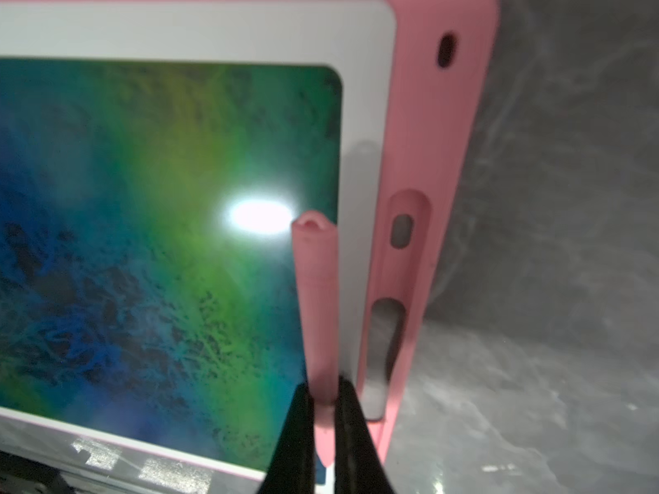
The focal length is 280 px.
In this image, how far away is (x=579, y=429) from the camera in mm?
100

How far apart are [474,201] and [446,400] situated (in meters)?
0.07

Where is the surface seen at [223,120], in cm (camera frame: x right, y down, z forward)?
(-2.4, -2.6, 6.0)

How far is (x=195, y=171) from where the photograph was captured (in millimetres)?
66

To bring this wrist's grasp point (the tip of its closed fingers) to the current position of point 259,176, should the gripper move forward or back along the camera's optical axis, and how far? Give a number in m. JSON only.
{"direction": "back", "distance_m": 0.030}

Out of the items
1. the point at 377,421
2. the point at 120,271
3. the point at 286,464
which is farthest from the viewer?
the point at 377,421

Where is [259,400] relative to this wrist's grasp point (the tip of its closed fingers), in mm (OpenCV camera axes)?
(-21, 8, 15)

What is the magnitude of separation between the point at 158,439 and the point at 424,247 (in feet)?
0.53

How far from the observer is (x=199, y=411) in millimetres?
120

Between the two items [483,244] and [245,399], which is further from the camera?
[245,399]

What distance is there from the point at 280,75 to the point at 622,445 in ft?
0.49

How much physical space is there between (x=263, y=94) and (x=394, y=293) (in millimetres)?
58

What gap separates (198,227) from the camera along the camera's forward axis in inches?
2.91

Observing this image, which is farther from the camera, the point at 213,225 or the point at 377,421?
the point at 377,421

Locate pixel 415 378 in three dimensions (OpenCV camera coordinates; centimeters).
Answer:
(2.9, 4.2, 9.8)

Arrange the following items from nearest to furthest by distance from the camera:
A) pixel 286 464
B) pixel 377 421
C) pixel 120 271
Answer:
pixel 286 464 → pixel 120 271 → pixel 377 421

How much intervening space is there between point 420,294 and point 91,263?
0.340ft

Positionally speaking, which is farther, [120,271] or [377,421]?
[377,421]

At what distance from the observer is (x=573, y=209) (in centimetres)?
6.5

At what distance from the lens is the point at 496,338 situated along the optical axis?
3.36 inches

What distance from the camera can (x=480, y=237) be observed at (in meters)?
0.07

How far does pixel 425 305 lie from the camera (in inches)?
3.24

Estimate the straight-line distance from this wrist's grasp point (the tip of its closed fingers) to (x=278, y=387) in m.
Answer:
0.02

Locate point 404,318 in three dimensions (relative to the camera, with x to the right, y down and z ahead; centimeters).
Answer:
(2.2, 2.0, 8.6)

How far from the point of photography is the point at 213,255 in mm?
78

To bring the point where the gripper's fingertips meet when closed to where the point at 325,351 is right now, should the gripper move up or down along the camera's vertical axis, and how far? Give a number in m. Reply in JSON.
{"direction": "up", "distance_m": 0.022}

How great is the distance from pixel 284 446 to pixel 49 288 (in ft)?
0.33
